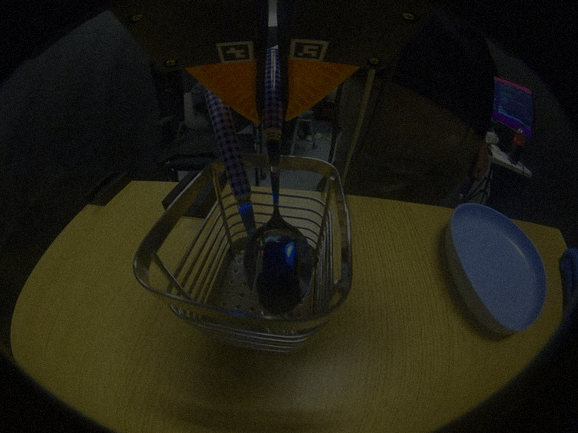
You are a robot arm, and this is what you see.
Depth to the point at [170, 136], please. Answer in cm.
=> 102.4 centimeters
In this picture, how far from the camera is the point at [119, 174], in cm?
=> 28.5 centimeters
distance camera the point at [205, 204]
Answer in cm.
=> 27.3 centimeters
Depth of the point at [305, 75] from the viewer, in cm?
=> 8.3 centimeters
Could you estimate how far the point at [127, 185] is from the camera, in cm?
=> 30.4 centimeters
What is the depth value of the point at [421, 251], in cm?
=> 22.7 centimeters
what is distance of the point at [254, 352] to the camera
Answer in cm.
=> 14.3 centimeters
